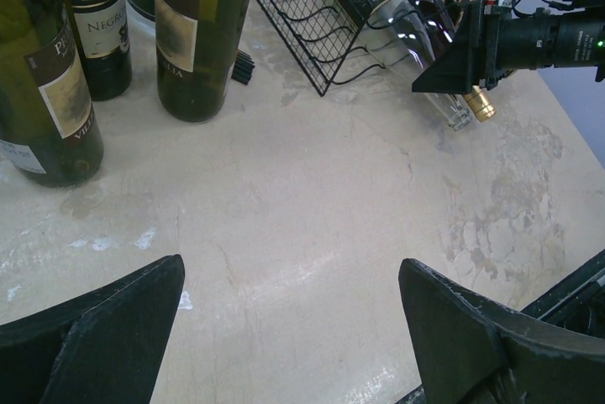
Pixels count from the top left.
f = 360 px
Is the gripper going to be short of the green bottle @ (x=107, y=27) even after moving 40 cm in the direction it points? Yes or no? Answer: No
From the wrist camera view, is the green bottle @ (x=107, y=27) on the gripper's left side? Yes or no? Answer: Yes
